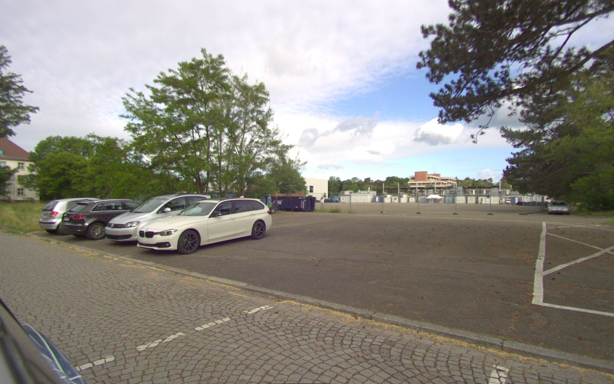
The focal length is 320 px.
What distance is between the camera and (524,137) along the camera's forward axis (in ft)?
131

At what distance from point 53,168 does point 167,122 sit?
70.8 meters

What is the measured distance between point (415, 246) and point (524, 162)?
124ft

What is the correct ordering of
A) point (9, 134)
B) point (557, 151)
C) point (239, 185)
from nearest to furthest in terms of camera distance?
point (239, 185), point (557, 151), point (9, 134)

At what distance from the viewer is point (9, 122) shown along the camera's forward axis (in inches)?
2193

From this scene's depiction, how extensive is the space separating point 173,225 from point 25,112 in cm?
7168

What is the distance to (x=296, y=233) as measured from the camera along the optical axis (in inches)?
498

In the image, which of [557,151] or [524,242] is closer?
[524,242]

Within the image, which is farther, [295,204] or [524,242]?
[295,204]

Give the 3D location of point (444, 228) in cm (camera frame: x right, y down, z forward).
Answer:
(577, 151, 1298)

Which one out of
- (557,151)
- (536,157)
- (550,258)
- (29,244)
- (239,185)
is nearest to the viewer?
(550,258)

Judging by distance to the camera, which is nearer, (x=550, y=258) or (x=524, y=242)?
(x=550, y=258)

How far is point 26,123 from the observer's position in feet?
202

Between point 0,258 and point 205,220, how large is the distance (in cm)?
515

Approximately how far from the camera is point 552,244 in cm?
905

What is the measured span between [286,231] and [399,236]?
14.9 feet

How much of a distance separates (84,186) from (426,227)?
261ft

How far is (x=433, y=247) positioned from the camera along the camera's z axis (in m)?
9.02

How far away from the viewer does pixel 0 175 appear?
5602 centimetres

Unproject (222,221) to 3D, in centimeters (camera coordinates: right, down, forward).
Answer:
(-241, 89, 961)

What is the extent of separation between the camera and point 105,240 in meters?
10.2

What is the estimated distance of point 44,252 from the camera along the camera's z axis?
9.31m

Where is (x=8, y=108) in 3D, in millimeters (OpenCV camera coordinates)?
(-53173, -14394, 57659)
